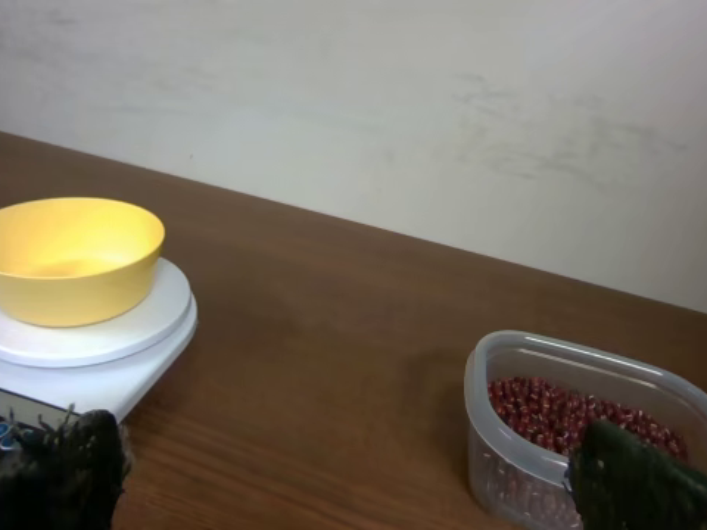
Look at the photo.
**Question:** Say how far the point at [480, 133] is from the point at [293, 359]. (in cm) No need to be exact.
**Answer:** Straight line: 35 centimetres.

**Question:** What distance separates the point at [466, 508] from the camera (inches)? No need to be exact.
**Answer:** That's 11 inches.

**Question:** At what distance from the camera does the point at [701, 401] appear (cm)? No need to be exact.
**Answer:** About 30 centimetres.

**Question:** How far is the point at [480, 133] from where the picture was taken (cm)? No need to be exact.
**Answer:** Roughly 56 centimetres.

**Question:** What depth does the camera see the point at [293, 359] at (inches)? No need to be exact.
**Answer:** It's about 15 inches away.

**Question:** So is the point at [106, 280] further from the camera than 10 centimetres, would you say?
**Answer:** yes

